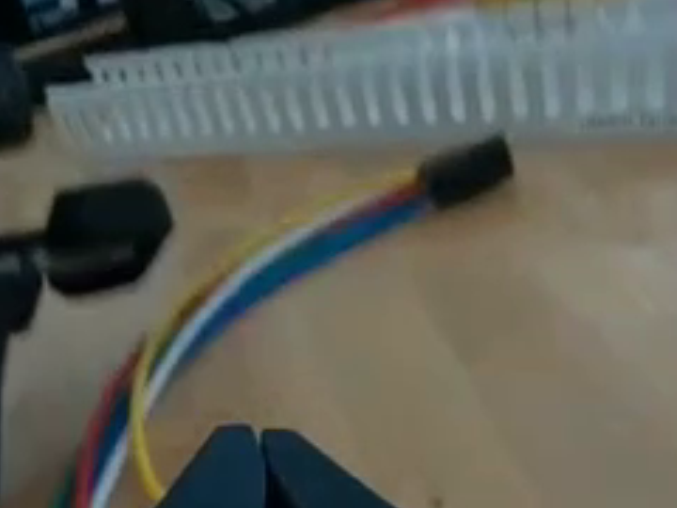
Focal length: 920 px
The z-distance from the camera to point (368, 21) is 67 centimetres.
From where the picture was taken, point (489, 337) is about 35 centimetres away.
A straight line from point (241, 478) to point (531, 331) would be 27 centimetres long.
The distance from the camera to point (266, 484) is 9 centimetres.
From the viewpoint of this photo, point (40, 379) is 37 centimetres away.
